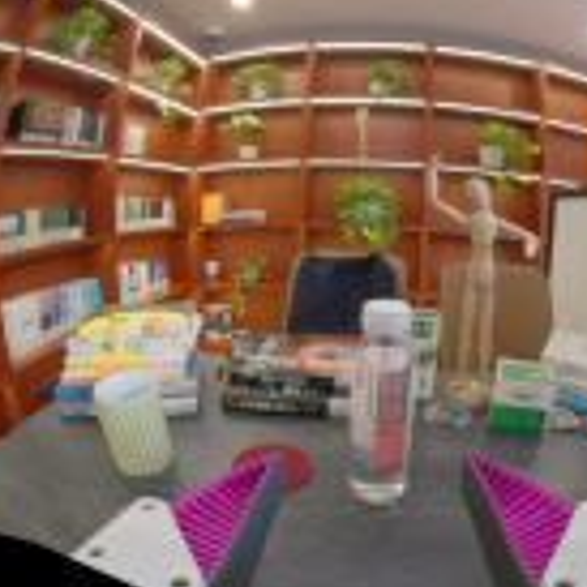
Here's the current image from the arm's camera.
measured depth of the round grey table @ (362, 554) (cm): 25.4
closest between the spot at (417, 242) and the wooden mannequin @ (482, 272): wooden mannequin @ (482, 272)
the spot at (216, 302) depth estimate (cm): 296.1
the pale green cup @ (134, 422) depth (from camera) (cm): 34.7
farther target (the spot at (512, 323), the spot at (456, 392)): spot at (512, 323)
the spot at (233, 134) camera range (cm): 259.4
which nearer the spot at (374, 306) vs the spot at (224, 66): spot at (374, 306)
